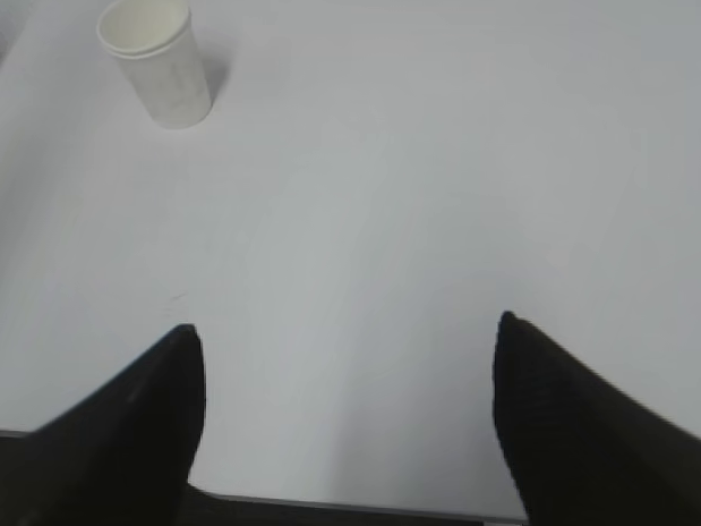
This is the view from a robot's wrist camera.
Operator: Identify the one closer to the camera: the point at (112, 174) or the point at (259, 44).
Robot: The point at (112, 174)
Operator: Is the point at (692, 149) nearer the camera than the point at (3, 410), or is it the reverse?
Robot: The point at (3, 410)
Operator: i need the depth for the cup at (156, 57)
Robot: 0.411 m
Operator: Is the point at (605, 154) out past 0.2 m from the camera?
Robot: Yes
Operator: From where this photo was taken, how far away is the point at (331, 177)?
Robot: 0.438 m
